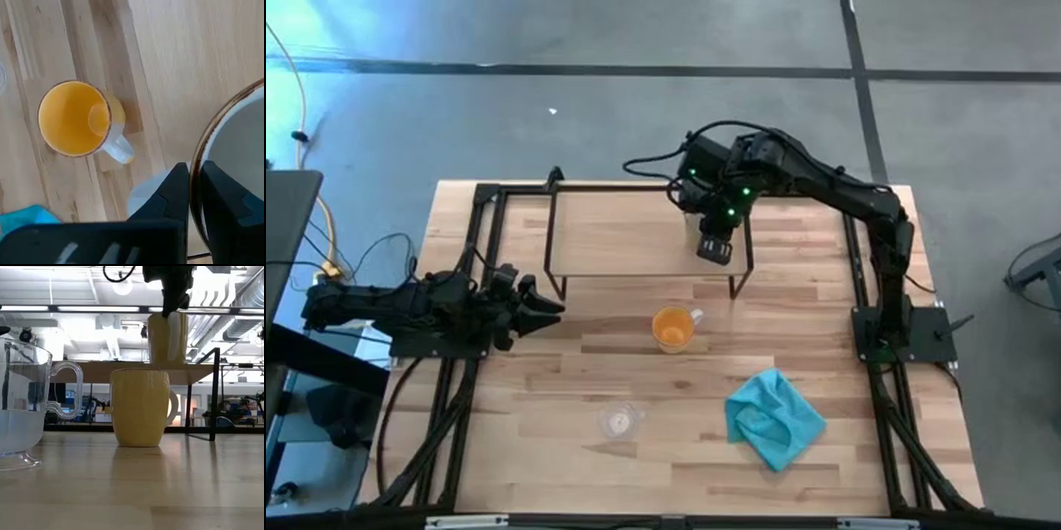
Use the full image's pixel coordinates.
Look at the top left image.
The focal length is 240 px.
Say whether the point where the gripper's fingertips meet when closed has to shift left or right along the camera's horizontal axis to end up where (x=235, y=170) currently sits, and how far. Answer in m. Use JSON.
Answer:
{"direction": "right", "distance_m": 0.026}

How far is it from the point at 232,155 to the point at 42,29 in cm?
37.4

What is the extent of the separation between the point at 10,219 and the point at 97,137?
0.206 metres

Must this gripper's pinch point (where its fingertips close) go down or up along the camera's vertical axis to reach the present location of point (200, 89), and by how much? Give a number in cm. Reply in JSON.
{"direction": "up", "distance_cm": 5.5}

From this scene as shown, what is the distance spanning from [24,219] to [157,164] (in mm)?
233

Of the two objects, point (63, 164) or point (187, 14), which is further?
point (63, 164)

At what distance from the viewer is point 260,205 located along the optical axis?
0.061 meters

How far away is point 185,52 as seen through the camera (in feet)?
0.656

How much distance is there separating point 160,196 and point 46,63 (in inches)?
14.69

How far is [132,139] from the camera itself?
37.0 cm

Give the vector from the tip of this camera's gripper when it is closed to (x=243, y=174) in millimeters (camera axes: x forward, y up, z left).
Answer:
(14, -4, -30)

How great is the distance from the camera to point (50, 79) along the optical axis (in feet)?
1.299

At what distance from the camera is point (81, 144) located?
1.021 feet

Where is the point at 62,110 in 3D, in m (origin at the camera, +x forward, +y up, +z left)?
(0.315, 0.027, 0.085)

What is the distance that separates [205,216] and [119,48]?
0.326 metres

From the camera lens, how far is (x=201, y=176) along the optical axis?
0.292 feet

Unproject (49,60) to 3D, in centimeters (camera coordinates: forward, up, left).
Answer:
(39.4, 11.1, 12.5)

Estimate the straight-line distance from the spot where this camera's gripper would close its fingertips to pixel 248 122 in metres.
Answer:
0.040

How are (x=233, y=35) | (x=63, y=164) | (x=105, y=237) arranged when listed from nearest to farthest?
(x=105, y=237), (x=233, y=35), (x=63, y=164)

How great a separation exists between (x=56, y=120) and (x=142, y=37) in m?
0.155

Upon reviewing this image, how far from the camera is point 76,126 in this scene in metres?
0.343

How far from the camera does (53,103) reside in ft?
0.976

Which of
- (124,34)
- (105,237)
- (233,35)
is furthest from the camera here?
(124,34)

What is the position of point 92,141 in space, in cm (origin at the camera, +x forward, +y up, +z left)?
(34.3, -1.3, 5.2)

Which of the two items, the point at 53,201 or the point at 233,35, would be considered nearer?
the point at 233,35

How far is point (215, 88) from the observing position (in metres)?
0.195

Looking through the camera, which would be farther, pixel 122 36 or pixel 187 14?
pixel 122 36
